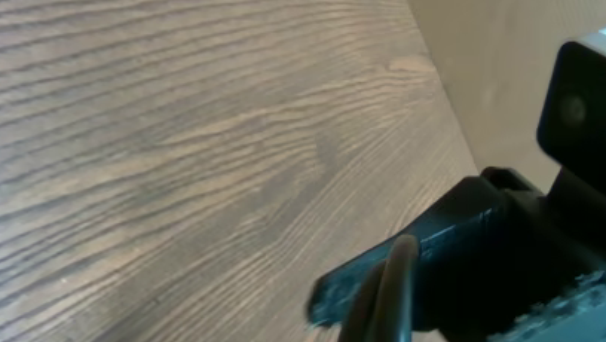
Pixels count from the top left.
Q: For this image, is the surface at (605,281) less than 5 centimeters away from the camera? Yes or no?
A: no
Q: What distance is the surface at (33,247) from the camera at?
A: about 22.1 centimeters
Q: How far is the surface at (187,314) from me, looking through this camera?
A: about 27.0 centimeters
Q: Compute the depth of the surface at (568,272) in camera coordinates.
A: about 14.5 centimeters
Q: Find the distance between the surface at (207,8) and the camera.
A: about 38.2 centimeters
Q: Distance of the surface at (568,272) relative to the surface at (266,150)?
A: about 26.4 centimeters
